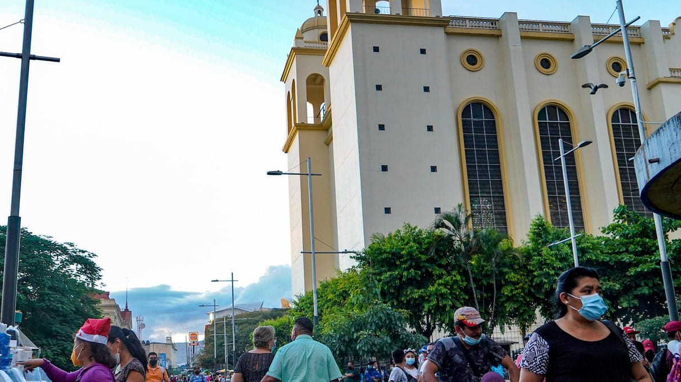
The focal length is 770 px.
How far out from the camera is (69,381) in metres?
6.02

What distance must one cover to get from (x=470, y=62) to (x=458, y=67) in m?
1.20

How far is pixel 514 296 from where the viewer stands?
34.0 metres

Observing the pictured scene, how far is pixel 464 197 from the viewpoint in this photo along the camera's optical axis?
45323 mm

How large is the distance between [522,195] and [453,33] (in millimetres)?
11118

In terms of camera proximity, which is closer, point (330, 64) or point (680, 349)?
point (680, 349)

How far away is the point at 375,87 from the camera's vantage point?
45.0m

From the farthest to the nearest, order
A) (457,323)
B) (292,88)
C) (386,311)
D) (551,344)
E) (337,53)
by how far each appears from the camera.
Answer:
(292,88), (337,53), (386,311), (457,323), (551,344)

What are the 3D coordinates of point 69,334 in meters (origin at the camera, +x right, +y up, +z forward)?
(-14.32, -7.58, 40.14)

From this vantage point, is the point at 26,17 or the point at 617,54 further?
the point at 617,54

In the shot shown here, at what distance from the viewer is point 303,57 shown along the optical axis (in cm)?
6239

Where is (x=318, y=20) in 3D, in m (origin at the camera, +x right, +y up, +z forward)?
(-1.96, 15.47, 69.29)

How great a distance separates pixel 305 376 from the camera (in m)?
6.55

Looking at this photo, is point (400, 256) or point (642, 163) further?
point (400, 256)

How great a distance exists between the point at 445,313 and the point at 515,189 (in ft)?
49.2

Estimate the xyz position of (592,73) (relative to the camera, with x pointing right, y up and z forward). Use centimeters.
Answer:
(1566, 735, 4867)

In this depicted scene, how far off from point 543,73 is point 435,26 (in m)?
7.61

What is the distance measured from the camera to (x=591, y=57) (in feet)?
163

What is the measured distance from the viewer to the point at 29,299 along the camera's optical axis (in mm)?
40253

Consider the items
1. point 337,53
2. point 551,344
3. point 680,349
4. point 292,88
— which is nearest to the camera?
point 551,344

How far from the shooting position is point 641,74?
5068 cm

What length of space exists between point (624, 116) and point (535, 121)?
246 inches

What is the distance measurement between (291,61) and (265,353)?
5709cm
